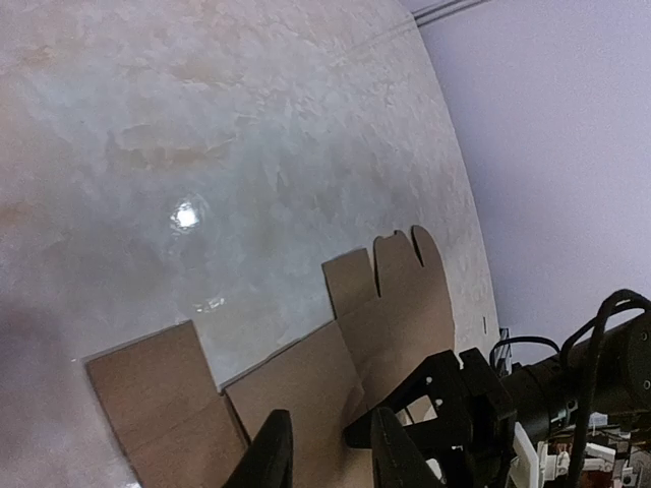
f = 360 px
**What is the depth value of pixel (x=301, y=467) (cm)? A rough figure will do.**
About 19 centimeters.

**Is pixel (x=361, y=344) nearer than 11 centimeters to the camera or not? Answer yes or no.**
No.

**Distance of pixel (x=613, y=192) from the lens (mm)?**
About 550 millimeters.

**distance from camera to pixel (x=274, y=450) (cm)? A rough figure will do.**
About 7 centimeters.

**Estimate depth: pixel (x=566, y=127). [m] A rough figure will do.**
About 0.58 meters.

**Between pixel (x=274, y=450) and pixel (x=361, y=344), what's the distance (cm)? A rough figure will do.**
About 20 centimeters.

